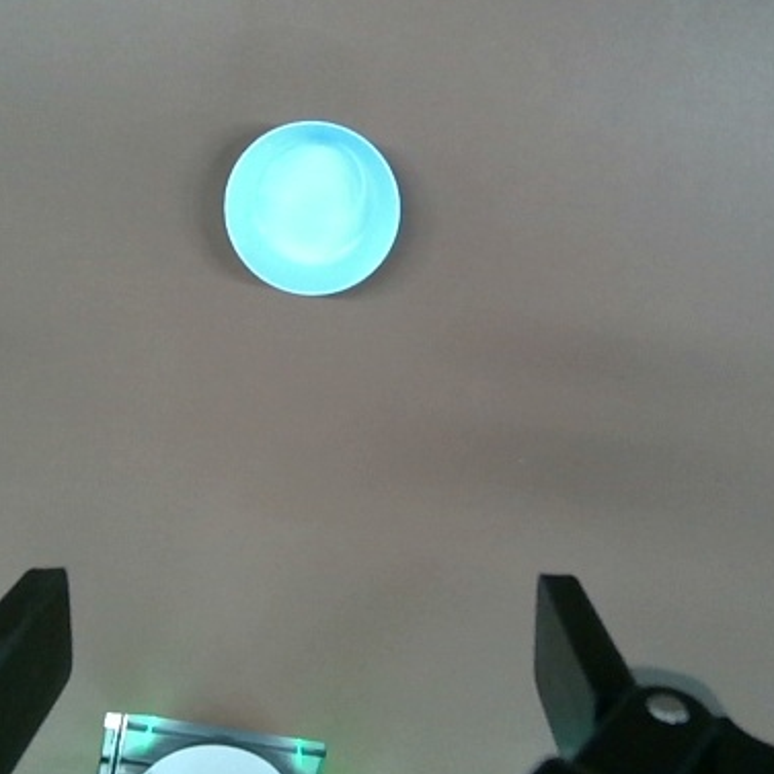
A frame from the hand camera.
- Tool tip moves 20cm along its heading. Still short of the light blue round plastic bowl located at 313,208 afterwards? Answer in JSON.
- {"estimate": true}
